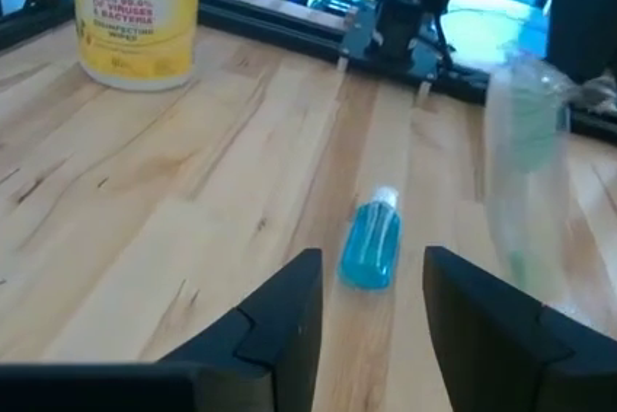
Q: 2 centimetres wide hole, the small teal-blue bottle pass or not
A: No
